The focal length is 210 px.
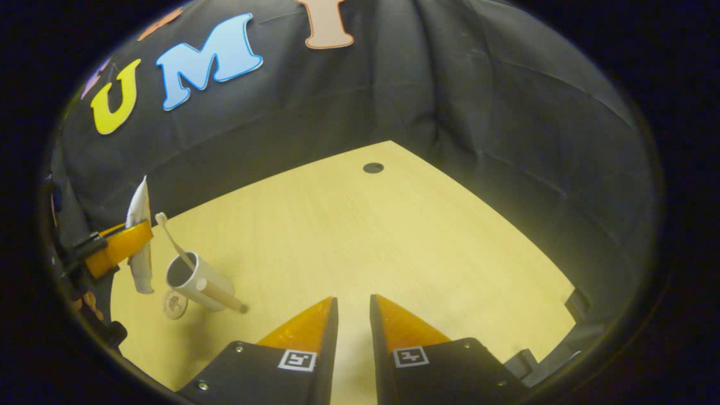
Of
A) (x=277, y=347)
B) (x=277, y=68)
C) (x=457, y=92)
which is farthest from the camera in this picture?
(x=457, y=92)

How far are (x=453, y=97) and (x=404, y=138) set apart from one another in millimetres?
251

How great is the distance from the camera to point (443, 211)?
38.0cm

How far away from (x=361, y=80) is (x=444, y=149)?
0.38 m

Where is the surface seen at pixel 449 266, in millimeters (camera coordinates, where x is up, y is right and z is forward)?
(-111, 141, 284)

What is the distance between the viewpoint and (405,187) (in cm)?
45.8

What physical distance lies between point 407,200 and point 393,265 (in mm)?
170

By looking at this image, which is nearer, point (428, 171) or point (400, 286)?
point (400, 286)

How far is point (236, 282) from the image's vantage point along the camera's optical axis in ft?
0.97

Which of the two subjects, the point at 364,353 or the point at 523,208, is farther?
the point at 523,208

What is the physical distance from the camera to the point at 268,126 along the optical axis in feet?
1.73

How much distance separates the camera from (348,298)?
26.5cm

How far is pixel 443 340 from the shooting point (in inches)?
2.89

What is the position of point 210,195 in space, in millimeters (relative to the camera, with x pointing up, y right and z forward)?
(34, -500, 560)

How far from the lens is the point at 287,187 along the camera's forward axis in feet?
1.73

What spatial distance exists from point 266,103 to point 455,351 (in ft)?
2.15

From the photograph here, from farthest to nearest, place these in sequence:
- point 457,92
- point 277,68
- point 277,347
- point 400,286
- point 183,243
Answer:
point 457,92 → point 277,68 → point 183,243 → point 400,286 → point 277,347

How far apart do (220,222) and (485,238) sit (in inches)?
23.53

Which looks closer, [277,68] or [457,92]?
[277,68]

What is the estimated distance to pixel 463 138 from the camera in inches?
21.20

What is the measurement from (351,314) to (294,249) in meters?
0.17

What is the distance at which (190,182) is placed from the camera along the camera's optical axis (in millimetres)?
505

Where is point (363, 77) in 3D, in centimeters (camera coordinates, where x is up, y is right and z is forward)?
(45.5, 1.8, 54.6)
